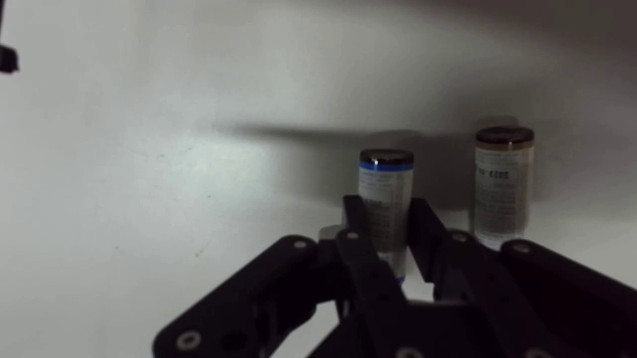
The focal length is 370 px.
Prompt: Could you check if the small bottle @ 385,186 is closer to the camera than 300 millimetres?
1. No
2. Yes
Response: 2

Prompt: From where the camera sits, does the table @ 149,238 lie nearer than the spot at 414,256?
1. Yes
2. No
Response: 2

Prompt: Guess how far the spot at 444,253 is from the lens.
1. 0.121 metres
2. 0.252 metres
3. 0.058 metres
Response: 1

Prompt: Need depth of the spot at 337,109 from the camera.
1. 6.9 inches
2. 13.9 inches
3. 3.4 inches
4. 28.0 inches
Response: 1

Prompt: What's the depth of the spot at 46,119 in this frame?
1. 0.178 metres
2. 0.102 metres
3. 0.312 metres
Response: 1

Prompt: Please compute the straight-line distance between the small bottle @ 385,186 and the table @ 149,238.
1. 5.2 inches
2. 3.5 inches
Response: 1

